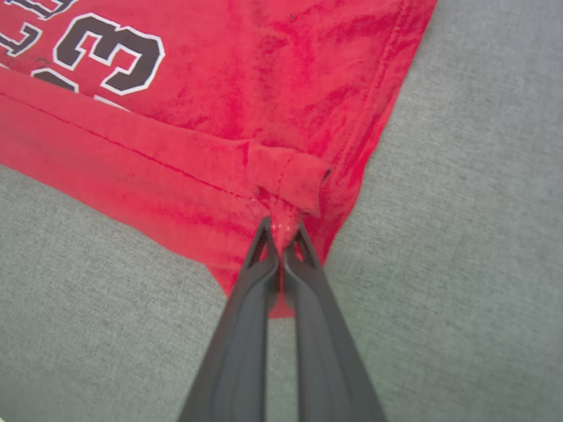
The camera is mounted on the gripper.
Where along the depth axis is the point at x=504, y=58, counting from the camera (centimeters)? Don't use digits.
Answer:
Sixteen centimetres.
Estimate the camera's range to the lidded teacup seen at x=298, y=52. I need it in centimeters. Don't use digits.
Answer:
Not in this picture.
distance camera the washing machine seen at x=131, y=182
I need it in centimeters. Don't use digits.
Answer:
No washing machine in this image.
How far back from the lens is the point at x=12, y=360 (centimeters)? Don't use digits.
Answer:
Fifteen centimetres.
